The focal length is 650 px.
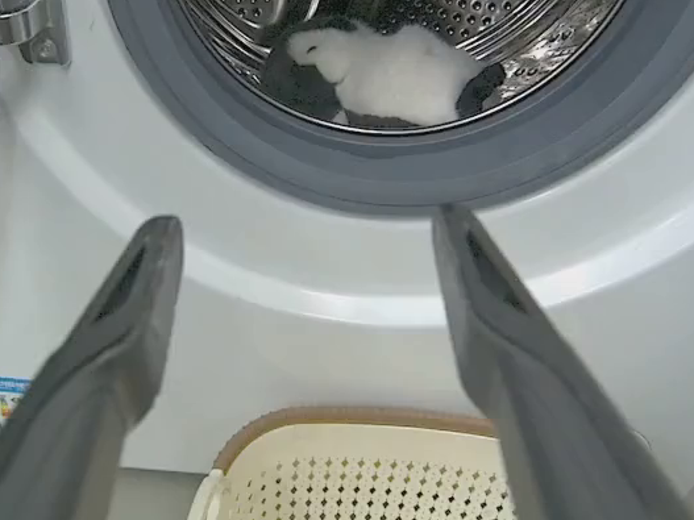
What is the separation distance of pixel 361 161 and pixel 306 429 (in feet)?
0.671

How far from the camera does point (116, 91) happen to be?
36.2 cm

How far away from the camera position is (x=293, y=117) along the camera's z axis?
0.462 meters

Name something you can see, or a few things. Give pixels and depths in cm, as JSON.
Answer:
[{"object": "toy", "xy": [389, 86], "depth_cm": 52.1}]

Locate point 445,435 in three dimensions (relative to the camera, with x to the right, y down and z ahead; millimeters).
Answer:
(71, 129, 507)

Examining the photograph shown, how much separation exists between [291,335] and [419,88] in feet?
0.726

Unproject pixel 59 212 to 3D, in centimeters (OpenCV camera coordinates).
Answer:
(-18.2, -2.9, 39.2)

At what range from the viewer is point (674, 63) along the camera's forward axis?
0.355 metres

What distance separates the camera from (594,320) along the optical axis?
0.454 m

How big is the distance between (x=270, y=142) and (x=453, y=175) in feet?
0.385

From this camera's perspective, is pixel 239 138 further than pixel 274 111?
No

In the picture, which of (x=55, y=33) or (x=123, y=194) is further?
(x=123, y=194)

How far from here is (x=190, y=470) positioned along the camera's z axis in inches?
22.38

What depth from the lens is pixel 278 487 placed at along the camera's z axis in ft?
1.706

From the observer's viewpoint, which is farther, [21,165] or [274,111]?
[274,111]

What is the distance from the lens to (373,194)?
412 millimetres

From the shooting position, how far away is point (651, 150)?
392 millimetres

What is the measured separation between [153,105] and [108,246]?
10.1 centimetres
